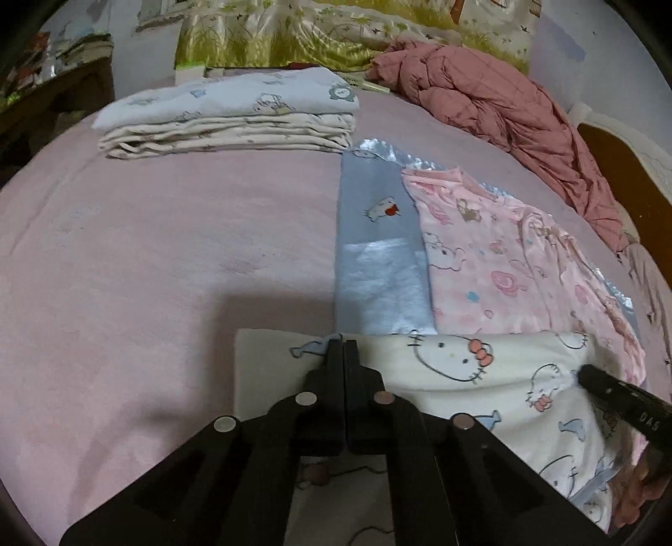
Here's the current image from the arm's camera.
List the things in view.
There's a bed with a pink sheet, a folded stack of cloth, several patterned cloths, a crumpled pink quilt, a shiny yellow-green fabric, black grippers and part of a hand.

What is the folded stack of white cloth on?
The bed's pink sheet

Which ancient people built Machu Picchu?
The Inca

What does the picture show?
A black gripper is over a bed with a pink sheet, where patterned cloths are laid out and folded near a crumpled pink quilt.

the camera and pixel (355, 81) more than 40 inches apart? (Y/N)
N

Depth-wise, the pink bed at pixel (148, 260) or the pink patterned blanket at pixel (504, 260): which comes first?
The pink bed

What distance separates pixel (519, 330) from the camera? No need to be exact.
6 inches

